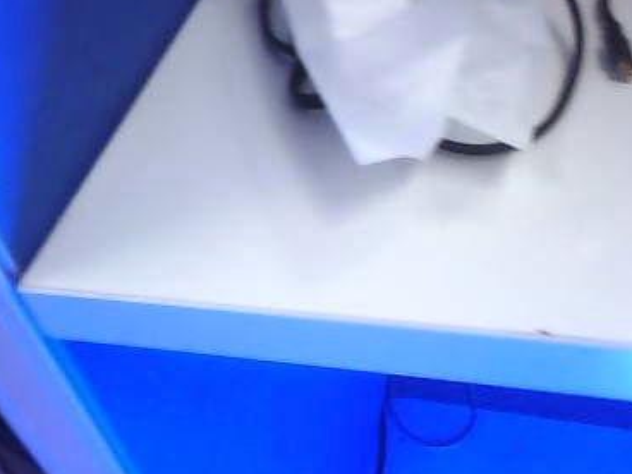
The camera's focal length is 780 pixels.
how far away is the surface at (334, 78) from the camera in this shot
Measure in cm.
25.4 cm

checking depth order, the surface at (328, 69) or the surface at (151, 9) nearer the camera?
the surface at (328, 69)

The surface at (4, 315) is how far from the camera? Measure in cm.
25.7 cm

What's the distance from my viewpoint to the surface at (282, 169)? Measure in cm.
28.9 cm

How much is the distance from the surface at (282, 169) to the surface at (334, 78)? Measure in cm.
4.8 cm

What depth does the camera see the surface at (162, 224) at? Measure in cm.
27.6 cm

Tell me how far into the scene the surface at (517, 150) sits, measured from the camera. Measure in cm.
27.9 cm

